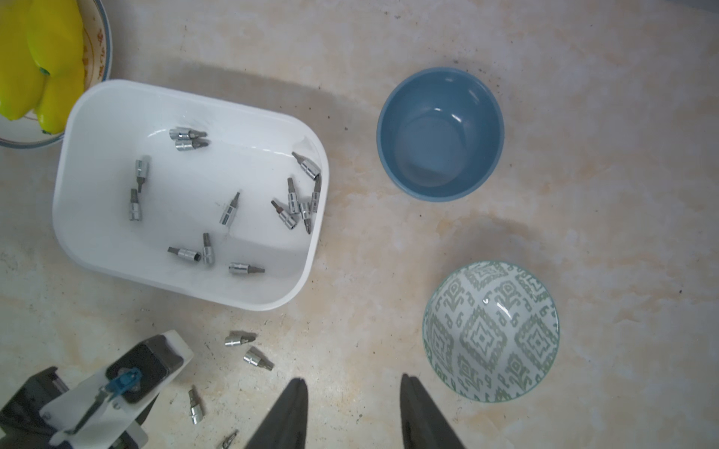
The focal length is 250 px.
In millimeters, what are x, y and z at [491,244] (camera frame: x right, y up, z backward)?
(148, -10, -274)

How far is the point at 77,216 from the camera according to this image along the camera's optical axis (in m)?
0.23

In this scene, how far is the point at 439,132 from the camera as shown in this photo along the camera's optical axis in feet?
0.89

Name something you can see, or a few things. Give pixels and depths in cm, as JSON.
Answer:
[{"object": "white rounded plastic box", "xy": [101, 116], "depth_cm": 23.7}]

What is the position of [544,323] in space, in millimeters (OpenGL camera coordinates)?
(171, -74, -226)

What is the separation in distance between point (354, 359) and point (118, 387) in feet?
0.66

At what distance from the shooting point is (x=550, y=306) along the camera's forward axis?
21.9 cm

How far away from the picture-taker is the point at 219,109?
0.23 meters

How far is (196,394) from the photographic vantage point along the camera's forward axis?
295 millimetres

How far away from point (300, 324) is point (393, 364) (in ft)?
0.37

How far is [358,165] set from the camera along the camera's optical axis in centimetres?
28.1

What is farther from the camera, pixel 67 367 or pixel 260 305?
pixel 67 367

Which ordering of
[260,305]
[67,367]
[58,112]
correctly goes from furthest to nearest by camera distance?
[67,367] > [58,112] > [260,305]

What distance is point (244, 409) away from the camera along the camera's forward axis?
293 mm

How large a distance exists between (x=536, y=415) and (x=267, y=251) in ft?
1.12

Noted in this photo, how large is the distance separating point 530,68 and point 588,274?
0.707 ft

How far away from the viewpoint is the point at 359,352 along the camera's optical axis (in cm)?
28.3
